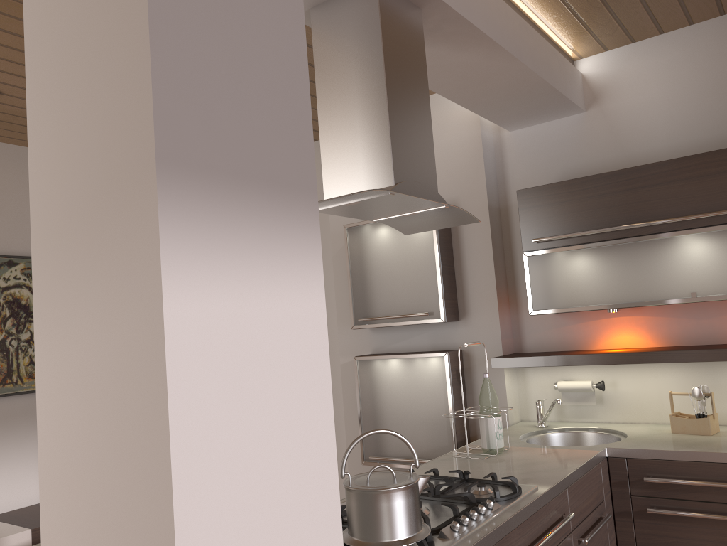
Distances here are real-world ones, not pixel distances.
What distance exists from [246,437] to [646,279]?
2.12 metres

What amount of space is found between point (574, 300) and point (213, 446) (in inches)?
85.5

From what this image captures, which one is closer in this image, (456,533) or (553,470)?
(456,533)

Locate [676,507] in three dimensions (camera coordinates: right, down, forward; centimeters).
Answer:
(117, 87, 234)

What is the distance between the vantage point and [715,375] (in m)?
2.77

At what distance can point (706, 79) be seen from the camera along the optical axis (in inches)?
111

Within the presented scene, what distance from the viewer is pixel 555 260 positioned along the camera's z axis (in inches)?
114

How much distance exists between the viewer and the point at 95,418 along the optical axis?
1082mm

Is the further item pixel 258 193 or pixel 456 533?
pixel 456 533

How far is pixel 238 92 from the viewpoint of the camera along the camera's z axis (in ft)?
3.84

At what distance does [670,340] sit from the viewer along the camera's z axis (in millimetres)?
2880

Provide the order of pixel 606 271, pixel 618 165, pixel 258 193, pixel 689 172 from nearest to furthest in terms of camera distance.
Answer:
1. pixel 258 193
2. pixel 689 172
3. pixel 606 271
4. pixel 618 165

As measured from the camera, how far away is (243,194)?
3.77 ft

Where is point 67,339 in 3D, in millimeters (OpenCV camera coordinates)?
(-538, 120, 1142)

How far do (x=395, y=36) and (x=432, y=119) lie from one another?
1678 mm

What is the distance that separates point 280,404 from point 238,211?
362 mm

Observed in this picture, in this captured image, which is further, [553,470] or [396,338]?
[396,338]

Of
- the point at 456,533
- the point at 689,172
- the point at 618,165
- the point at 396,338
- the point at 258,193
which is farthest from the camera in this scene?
the point at 396,338

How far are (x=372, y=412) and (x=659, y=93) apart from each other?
215 centimetres

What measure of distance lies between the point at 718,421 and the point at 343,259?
2.11 m

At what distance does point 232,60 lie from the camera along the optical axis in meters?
1.17

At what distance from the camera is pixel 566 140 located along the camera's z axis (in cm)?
318

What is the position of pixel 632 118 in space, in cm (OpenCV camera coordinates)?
(128, -74, 300)
